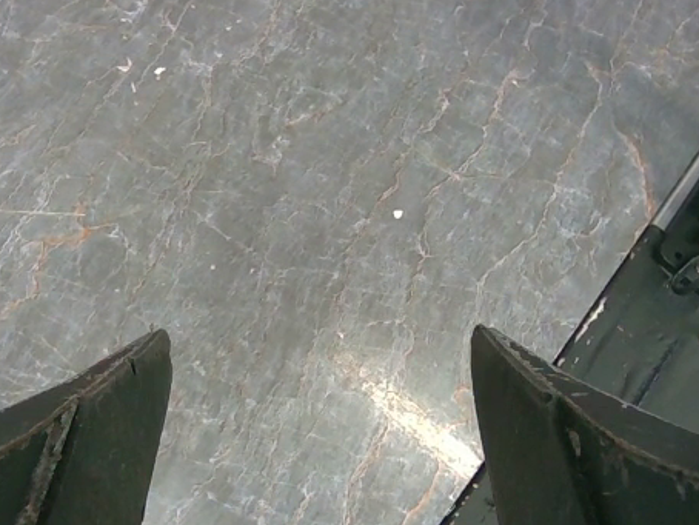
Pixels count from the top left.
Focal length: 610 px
distance camera pixel [450, 474]
Reply in plain English.
Pixel [450, 474] appears at a camera distance of 0.387 meters.

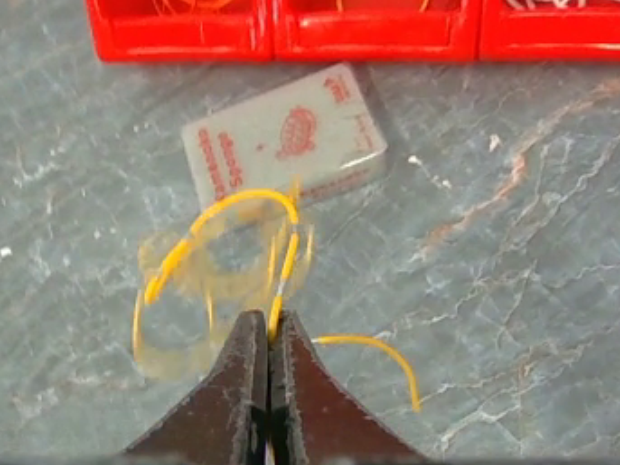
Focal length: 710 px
distance camera pixel [458, 230]
Reply in plain English.
Pixel [458, 230] appears at a camera distance of 0.406 meters.

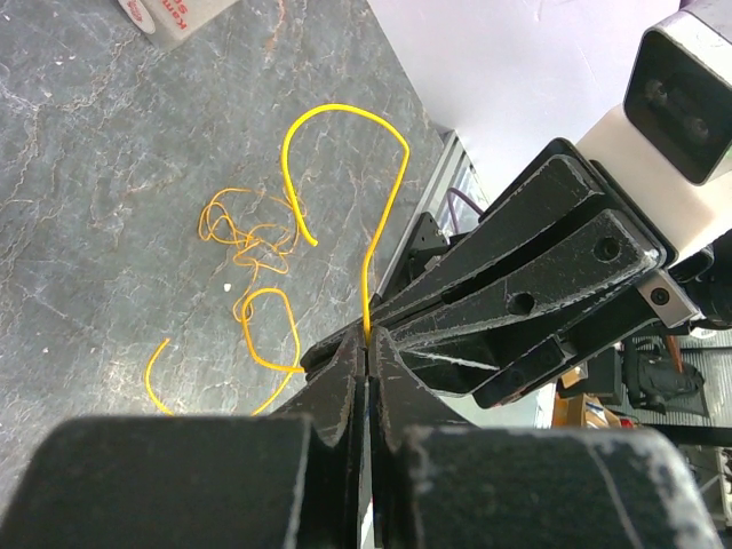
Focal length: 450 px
distance camera pixel [654, 445]
Reply in plain English.
Pixel [654, 445] appears at a camera distance of 0.033 meters.

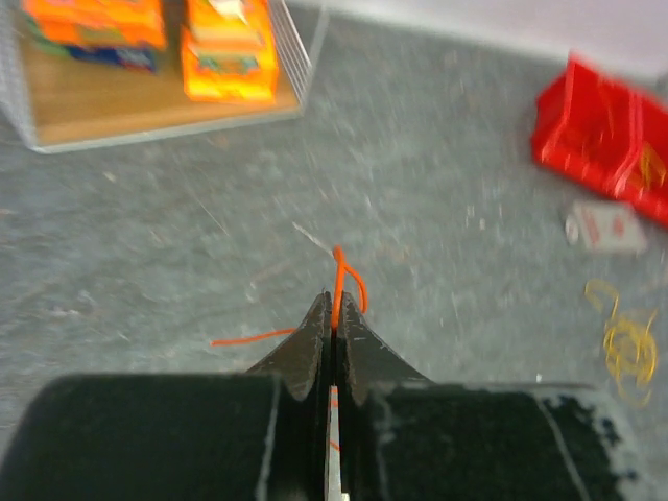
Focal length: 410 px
distance camera pixel [301, 102]
Reply in plain English.
Pixel [301, 102] appears at a camera distance of 0.516 meters.

